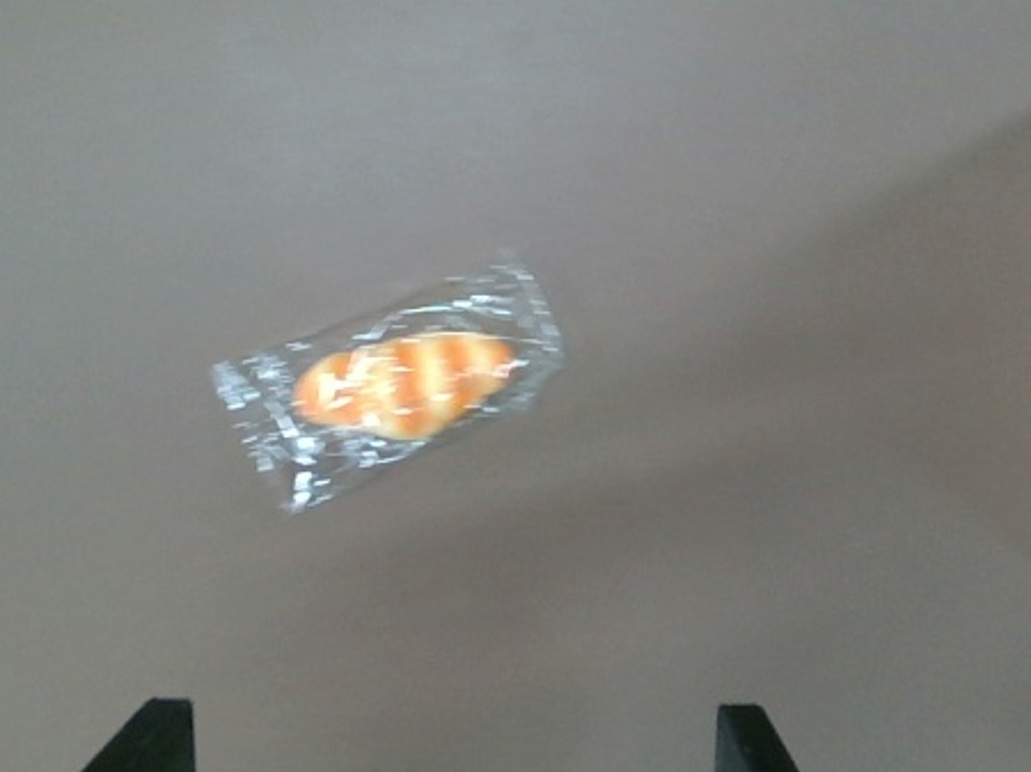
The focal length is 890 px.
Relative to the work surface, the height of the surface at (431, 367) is 2.3 cm.
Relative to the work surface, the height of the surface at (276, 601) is 0.0 cm.
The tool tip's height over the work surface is 39.5 cm.
